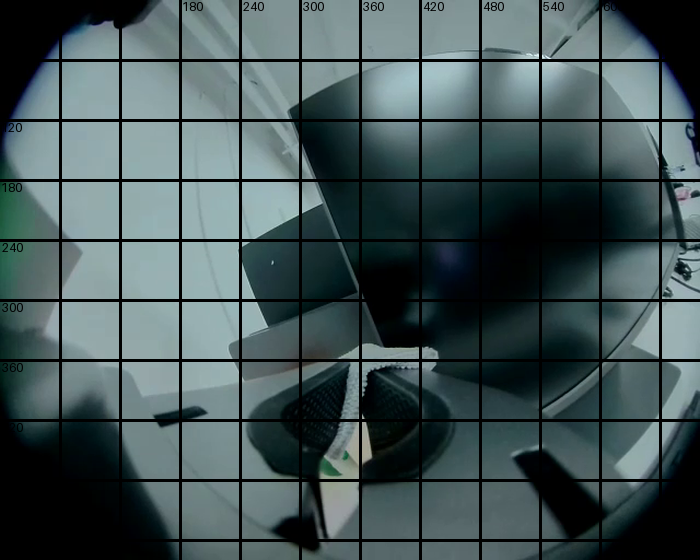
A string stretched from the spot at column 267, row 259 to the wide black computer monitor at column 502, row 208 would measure 42.7 centimetres.
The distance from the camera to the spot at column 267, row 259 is 37.9 centimetres.
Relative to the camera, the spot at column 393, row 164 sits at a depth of 8.1 centimetres.
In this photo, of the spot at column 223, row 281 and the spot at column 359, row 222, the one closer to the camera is the spot at column 359, row 222.
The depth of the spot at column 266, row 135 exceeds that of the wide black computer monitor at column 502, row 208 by 168.3 centimetres.
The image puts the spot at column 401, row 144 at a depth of 7.9 centimetres.
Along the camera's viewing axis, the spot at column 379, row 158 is 8.3 centimetres out.
